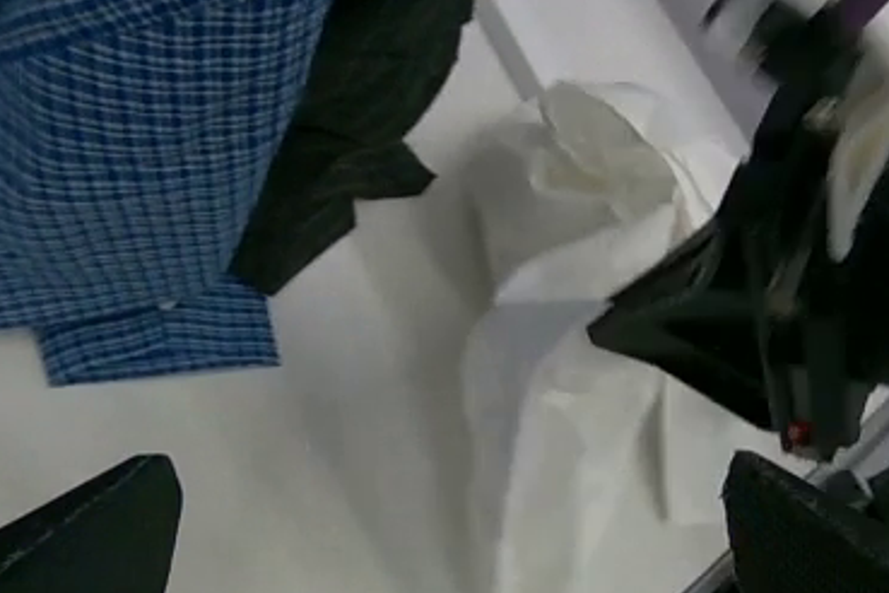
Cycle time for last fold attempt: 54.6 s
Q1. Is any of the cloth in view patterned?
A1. Yes, there's a piece of cloth with a checked pattern.

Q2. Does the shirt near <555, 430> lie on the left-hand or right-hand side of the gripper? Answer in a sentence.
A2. I'm going with right.

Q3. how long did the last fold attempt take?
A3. 54.6 s

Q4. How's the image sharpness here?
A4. It's fairly soft and a bit blurry, with little fine detail.

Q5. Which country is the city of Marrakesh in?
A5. Marrakesh is in Morocco.

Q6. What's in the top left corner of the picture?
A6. Blue checked fabric, probably a folded shirt

